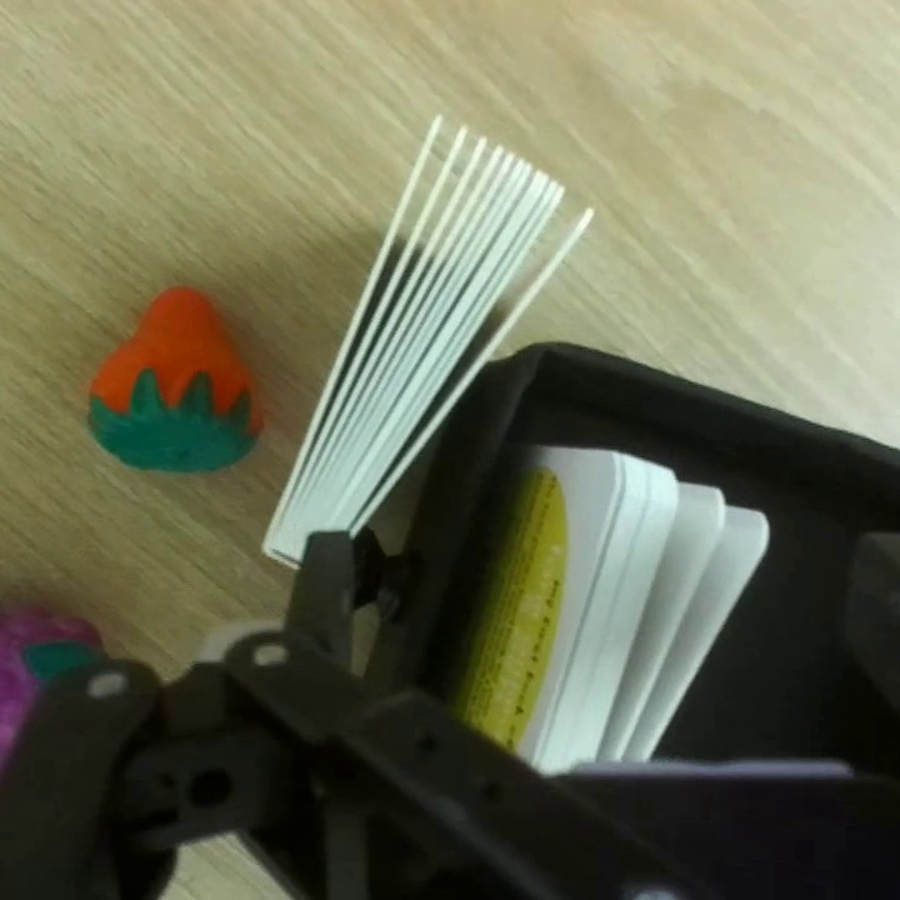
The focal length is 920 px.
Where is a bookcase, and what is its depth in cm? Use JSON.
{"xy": [824, 458], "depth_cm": 24.0}
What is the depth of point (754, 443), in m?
0.244
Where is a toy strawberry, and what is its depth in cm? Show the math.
Location: (176, 388)
Endpoints: (93, 432), (240, 355)
Size in pixels = √((240 - 93)² + (432 - 355)²) = 166 px
Real size ≈ 4.1 cm
Distance = focal length · real size / size in pixels = 920 · 4.1 / 166 = 22.7 cm
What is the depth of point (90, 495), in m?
0.263
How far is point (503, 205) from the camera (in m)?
0.174
